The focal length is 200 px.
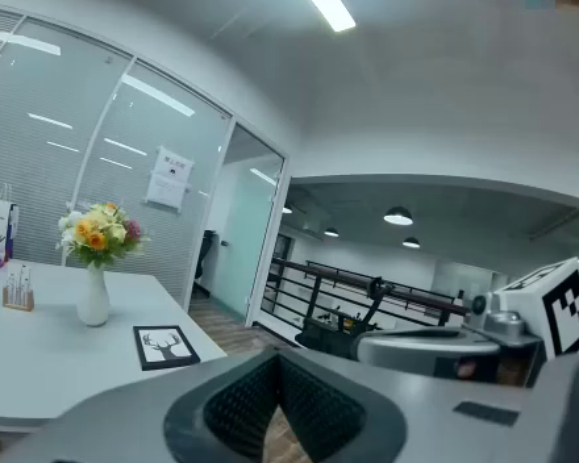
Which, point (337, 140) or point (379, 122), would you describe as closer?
point (379, 122)

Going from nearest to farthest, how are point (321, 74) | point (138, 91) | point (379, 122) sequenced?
point (138, 91), point (379, 122), point (321, 74)

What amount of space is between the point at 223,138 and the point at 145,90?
86.4 centimetres

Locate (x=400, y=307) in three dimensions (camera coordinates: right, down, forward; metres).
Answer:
(3.450, 2.263, 5.446)

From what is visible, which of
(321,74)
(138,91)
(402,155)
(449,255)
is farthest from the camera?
(449,255)

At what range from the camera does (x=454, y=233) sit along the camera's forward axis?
489.1cm

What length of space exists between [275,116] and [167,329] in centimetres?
264.2

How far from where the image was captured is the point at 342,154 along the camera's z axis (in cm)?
237.1

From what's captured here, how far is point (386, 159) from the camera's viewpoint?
201.7cm

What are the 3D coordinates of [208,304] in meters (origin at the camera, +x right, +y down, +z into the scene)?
(-1.251, 1.129, 2.792)

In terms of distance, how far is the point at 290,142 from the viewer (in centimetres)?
267.8

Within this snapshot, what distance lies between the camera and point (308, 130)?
280.9 cm

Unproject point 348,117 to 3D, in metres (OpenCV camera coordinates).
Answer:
(0.784, -1.512, 2.432)

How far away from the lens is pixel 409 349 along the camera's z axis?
0.11 metres

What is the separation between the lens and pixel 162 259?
5.109 feet

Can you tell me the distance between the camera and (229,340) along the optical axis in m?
1.92

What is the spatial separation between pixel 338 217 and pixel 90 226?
6324 mm

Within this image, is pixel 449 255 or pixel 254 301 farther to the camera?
pixel 449 255

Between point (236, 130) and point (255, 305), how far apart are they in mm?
2196

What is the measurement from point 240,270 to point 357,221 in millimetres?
4420

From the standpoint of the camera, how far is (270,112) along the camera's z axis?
234.3 centimetres

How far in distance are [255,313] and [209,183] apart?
5.735ft

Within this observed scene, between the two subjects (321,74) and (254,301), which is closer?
(254,301)
